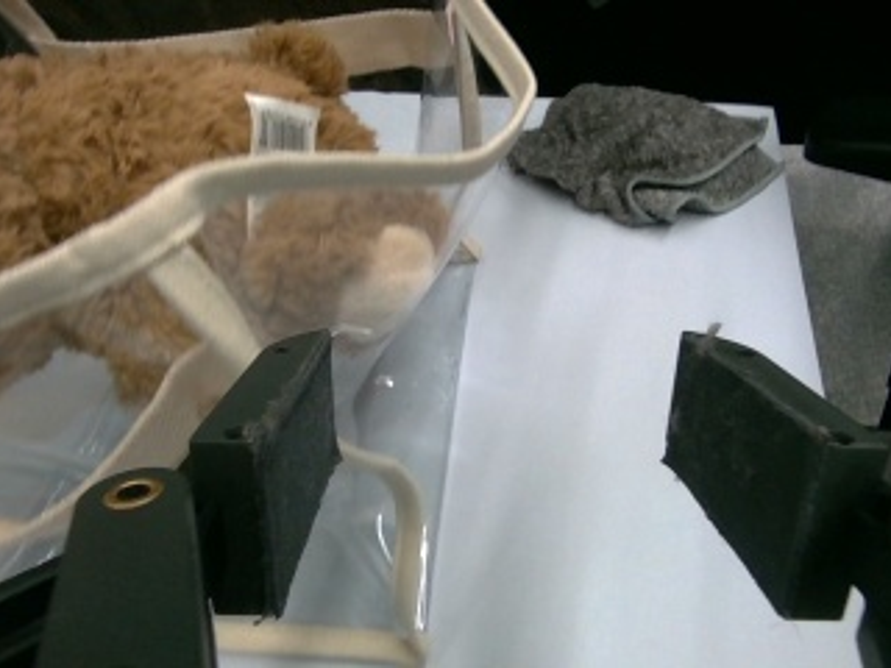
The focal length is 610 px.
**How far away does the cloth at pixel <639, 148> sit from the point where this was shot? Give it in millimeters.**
about 419 mm

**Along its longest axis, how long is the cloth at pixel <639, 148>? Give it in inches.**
about 6 in

